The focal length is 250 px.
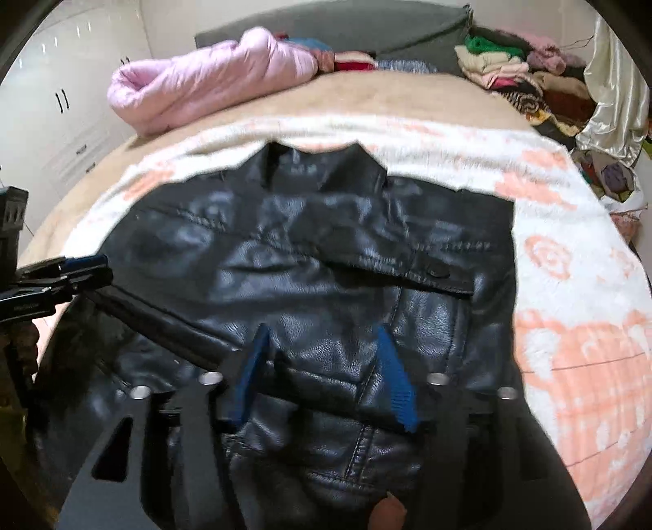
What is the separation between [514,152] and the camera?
33.5 centimetres

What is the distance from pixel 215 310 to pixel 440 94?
37.06 inches

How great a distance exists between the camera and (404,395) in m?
0.074

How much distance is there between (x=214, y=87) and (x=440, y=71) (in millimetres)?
1415

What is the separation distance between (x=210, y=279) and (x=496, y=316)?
19.5 cm

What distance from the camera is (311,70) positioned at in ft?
3.019

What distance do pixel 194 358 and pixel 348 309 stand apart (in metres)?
0.111

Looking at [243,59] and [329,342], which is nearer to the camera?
[329,342]

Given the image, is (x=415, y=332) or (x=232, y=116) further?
(x=232, y=116)

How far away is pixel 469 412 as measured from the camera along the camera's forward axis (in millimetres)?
60

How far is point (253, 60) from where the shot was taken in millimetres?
659

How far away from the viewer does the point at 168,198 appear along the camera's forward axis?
23.8cm

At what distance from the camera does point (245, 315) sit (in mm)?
144

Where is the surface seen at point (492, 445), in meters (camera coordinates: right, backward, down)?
(0.049, -0.046, 0.052)

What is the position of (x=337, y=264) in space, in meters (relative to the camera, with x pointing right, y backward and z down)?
(0.008, -0.160, -0.002)

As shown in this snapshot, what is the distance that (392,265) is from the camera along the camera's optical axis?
5.84 inches

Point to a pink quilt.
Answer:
(204, 86)
